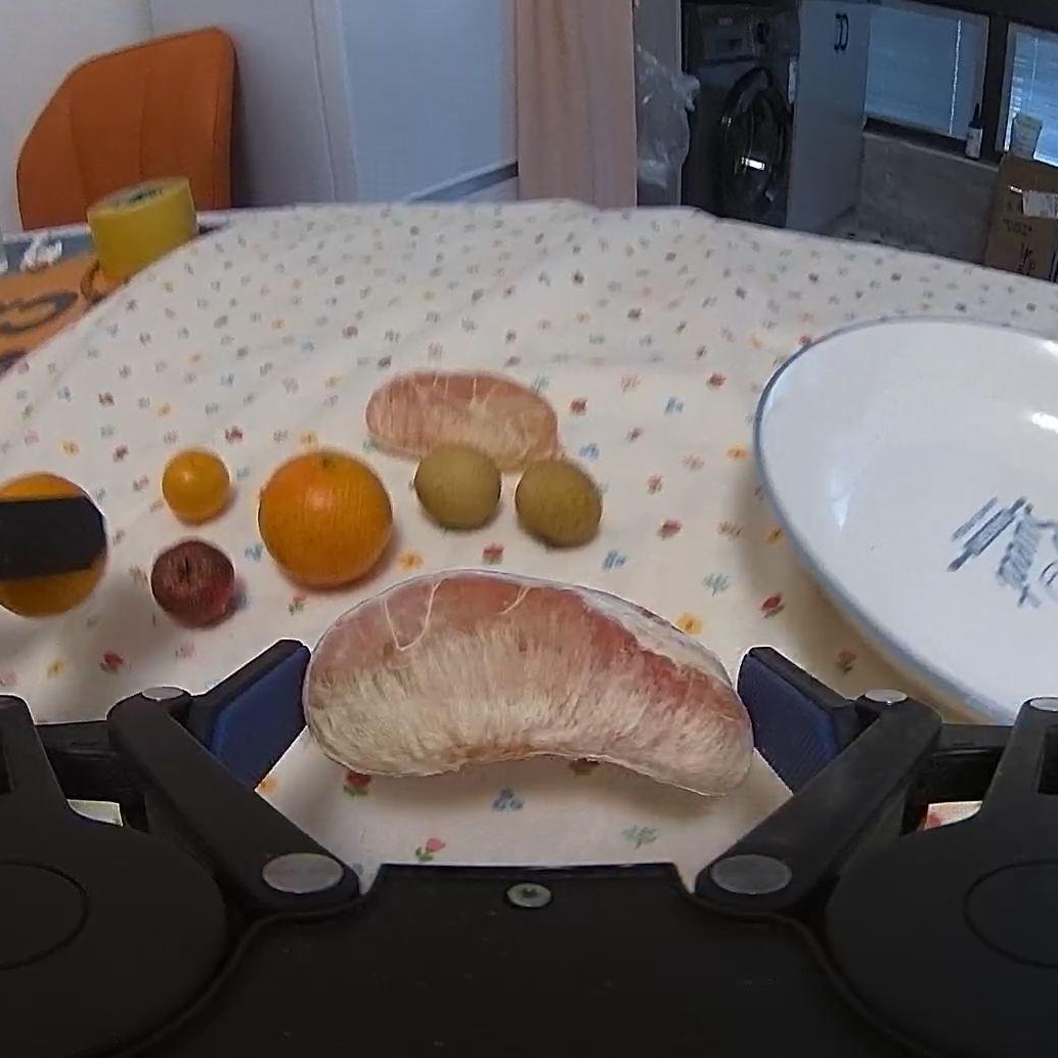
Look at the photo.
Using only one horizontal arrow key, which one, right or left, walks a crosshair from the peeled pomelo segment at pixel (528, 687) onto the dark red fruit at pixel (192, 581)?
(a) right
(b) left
b
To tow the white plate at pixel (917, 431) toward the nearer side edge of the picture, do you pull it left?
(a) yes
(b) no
b
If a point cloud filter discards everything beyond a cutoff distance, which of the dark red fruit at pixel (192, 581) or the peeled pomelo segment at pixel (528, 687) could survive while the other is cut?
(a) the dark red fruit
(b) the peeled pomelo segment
b
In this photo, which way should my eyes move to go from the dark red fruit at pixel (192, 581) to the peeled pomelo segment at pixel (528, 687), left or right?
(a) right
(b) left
a
